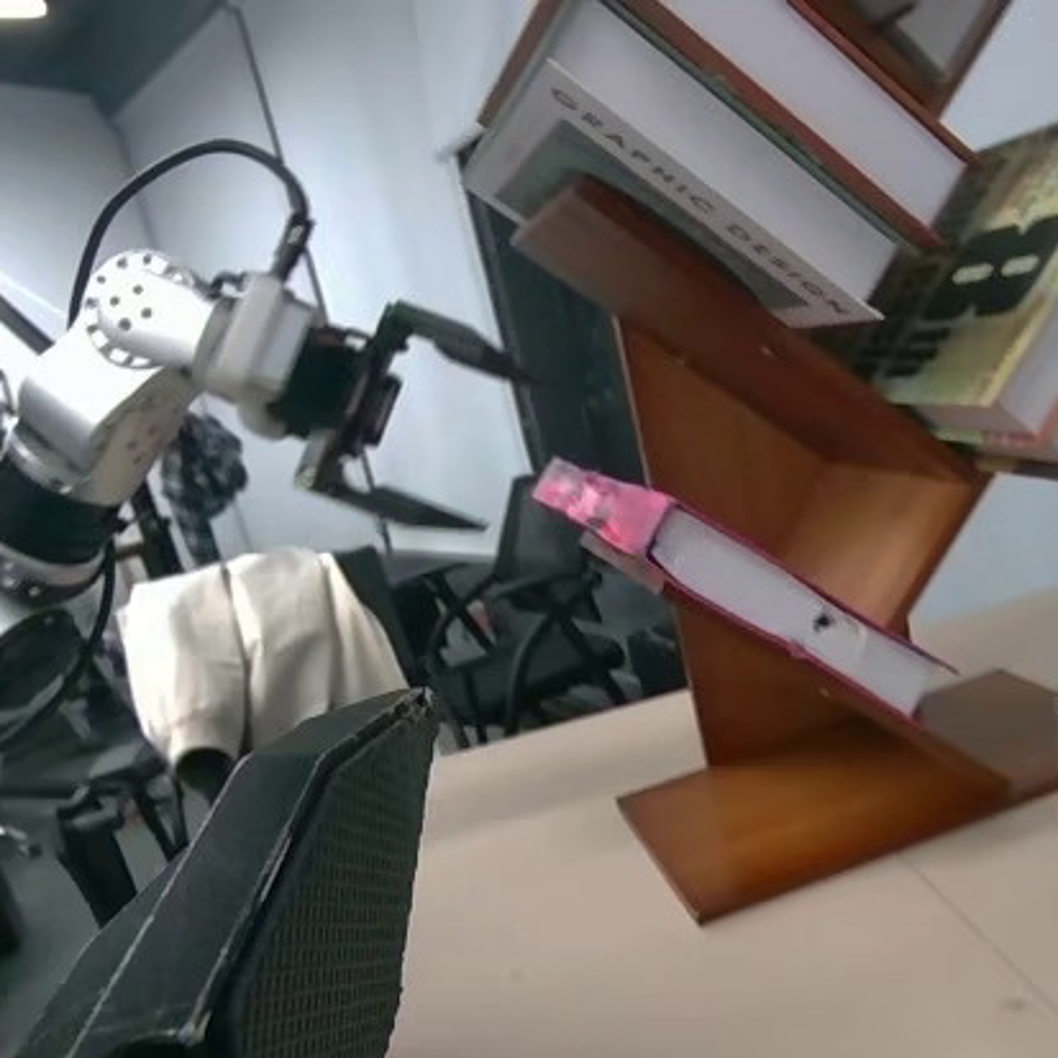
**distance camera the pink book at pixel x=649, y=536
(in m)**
It's 0.467 metres away.

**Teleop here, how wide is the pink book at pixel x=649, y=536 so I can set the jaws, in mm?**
Probably around 36 millimetres.

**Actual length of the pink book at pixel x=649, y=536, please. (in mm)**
Best guess, 233 millimetres.

